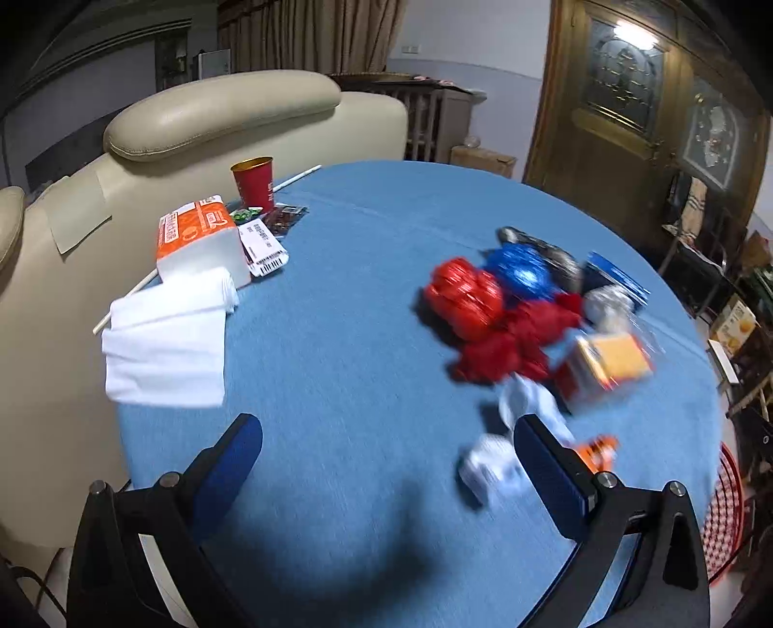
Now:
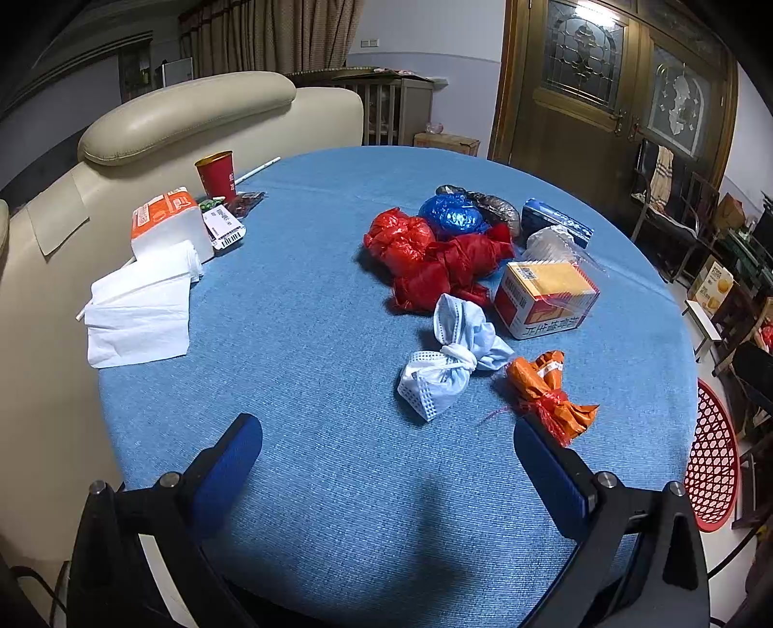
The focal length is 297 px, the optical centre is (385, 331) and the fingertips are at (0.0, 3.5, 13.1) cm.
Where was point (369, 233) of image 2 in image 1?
[433, 284]
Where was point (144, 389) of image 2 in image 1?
[171, 439]
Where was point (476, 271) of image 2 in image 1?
[543, 342]
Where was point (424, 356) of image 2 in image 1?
[492, 443]
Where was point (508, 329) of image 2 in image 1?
[565, 405]
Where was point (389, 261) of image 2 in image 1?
[453, 321]
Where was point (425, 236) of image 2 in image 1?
[495, 299]
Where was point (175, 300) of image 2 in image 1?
[208, 339]
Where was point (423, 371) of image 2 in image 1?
[492, 465]
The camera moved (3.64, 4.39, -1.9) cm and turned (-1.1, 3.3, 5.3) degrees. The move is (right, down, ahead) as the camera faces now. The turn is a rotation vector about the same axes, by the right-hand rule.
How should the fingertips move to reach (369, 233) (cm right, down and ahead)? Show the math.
Match in image 1: (433, 284)
Lens distortion: small
Corrected for the turn = (433, 284) rotated by (1.1, -3.3, -5.3) degrees = (411, 275)
Shift in x = 411 − 369 = 42 px
Pixels from centre = 411 − 385 = 26 px
Depth = (focal length × move right − pixels from centre × move ahead) / shift = (297 × 3.64 − 26 × (-1.9)) / 42 = (1081.08 − (-49.4)) / 42 = 1130.48 / 42 = 26.9 cm
Right of the camera ≈ -1.4 cm
Down from the camera ≈ -9.2 cm
From the fingertips = (right, down, depth) − fingertips = (-1.4, -9.2, 26.9) − (0.0, 3.5, 13.1) = (-1.4, -12.7, 13.8) cm
If I closed now, would that point be between the fingertips? no
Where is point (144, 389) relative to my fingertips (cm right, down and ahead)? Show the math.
Match in image 1: (171, 439)
Lens distortion: too large to triangulate
Depth ≈ 17.8 cm
Right of the camera ≈ -19.5 cm
Down from the camera ≈ 4.7 cm
From the fingertips = (right, down, depth) − fingertips = (-19.5, 4.7, 17.8) − (0.0, 3.5, 13.1) = (-19.5, 1.2, 4.7) cm
If I closed now, would that point be between the fingertips? no
